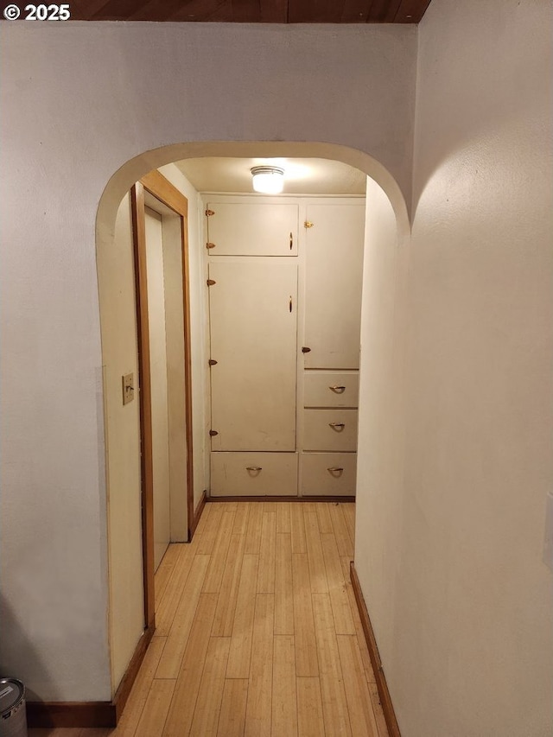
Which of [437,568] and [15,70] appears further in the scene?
[15,70]

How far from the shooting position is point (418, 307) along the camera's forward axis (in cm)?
128

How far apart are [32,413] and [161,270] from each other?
1.31 metres

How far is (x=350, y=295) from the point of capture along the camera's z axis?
3.18m

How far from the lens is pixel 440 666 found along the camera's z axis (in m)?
1.04

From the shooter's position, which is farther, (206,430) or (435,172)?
(206,430)

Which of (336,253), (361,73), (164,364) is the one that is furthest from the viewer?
(336,253)

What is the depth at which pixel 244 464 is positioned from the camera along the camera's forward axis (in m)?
3.37

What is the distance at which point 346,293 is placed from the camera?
3.17 metres

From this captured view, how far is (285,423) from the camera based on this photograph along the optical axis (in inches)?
130

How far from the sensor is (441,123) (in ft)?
3.62

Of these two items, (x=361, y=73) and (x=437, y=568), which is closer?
(x=437, y=568)

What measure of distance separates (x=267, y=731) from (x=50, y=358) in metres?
1.49

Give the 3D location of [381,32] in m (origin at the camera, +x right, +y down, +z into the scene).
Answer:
(0.31, -0.98, 1.31)

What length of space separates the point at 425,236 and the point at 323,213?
200 centimetres

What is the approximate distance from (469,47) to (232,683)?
2171mm

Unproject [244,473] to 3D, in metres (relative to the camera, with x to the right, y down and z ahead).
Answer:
(-0.24, 0.79, 3.38)

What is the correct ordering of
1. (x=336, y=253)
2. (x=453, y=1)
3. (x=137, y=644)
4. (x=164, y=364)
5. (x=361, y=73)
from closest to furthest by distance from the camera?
(x=453, y=1)
(x=361, y=73)
(x=137, y=644)
(x=164, y=364)
(x=336, y=253)

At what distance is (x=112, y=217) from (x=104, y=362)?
484 mm

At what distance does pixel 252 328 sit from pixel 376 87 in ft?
6.61

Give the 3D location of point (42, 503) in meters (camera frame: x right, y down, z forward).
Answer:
(-0.78, 0.45, 1.50)

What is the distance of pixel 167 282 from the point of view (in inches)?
103

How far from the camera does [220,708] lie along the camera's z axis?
1.67 m
